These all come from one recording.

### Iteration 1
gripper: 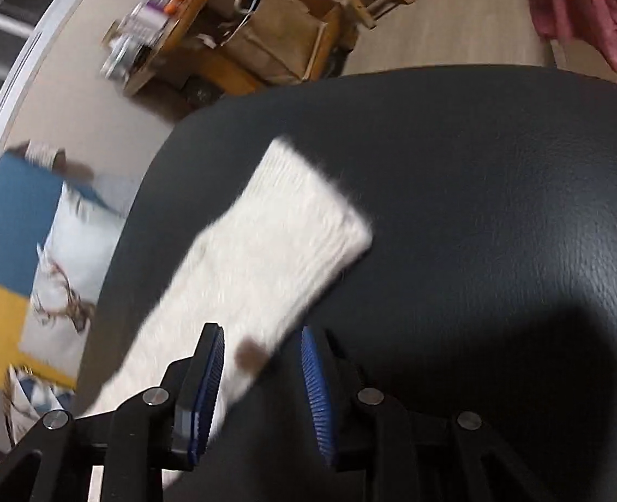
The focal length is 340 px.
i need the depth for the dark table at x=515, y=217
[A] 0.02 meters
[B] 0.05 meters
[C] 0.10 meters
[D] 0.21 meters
C
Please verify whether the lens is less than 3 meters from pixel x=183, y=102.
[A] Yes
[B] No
A
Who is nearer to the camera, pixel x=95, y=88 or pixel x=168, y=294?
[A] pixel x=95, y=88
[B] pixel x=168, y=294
B

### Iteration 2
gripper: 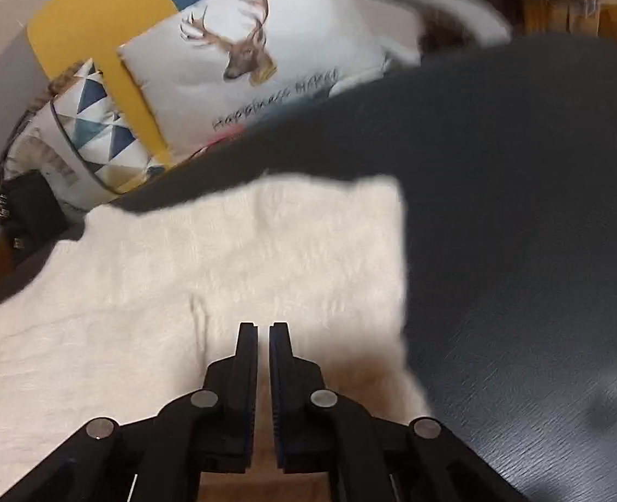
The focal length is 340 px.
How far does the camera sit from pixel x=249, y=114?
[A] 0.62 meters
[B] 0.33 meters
A
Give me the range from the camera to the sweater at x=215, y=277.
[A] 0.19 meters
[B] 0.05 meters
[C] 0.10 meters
A
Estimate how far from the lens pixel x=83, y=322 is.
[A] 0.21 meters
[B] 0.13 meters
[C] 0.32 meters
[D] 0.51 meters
A
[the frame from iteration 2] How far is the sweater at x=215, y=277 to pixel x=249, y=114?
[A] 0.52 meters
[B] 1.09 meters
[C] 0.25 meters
A
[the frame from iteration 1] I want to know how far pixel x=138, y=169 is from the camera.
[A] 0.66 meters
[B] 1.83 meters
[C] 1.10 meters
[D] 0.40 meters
C

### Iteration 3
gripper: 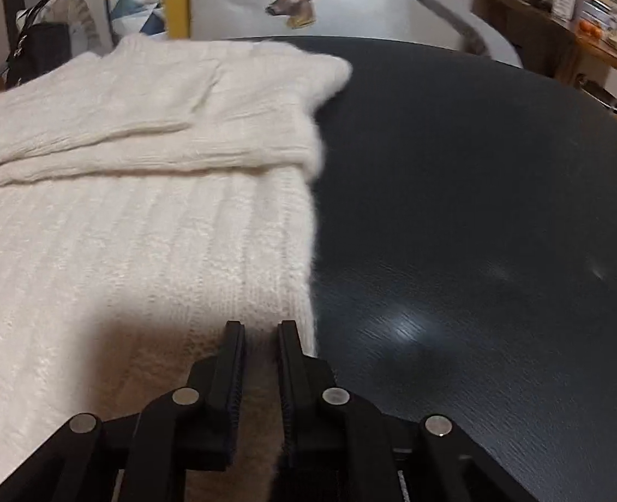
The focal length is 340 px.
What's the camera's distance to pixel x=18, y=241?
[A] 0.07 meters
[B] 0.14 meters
B
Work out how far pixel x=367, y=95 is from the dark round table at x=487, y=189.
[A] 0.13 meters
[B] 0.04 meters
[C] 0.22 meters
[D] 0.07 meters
A
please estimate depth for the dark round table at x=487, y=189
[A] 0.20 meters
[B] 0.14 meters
A
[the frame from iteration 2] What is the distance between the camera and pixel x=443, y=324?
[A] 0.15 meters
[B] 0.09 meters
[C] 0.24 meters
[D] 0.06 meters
A

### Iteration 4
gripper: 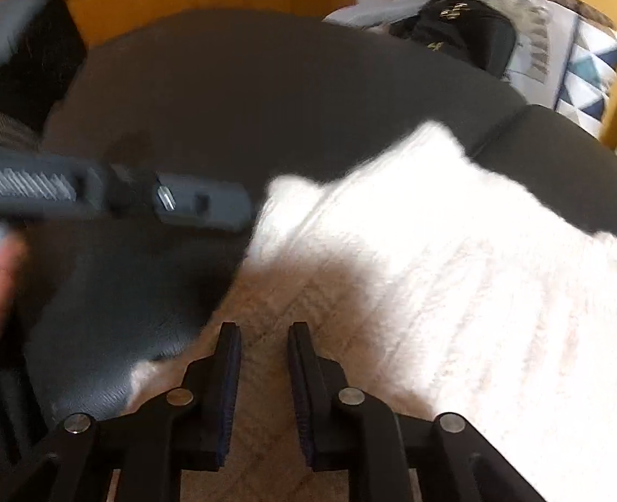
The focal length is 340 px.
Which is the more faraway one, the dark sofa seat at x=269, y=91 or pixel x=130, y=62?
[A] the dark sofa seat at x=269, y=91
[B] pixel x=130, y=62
B
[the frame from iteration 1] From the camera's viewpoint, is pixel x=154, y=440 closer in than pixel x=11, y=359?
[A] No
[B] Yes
B
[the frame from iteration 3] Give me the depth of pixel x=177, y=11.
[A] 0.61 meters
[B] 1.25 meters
A
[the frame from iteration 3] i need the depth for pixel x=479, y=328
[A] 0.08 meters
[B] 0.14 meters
B
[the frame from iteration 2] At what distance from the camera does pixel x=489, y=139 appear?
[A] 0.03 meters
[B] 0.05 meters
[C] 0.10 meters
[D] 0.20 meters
D
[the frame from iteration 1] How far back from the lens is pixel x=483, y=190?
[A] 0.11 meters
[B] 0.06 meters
A
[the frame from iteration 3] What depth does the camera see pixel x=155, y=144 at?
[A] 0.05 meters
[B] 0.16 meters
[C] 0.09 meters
B
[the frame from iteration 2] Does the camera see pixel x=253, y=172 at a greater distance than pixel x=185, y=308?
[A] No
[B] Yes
B
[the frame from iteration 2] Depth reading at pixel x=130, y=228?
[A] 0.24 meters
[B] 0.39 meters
A
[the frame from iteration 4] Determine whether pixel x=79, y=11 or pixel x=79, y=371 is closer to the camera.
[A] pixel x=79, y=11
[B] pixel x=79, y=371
B
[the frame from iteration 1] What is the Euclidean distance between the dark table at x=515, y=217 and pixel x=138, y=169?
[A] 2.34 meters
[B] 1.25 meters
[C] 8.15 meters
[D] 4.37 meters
B
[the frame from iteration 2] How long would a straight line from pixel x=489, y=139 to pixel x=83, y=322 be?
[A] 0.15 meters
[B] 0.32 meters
B
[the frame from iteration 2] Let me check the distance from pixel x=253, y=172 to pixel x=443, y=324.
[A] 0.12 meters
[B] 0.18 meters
B
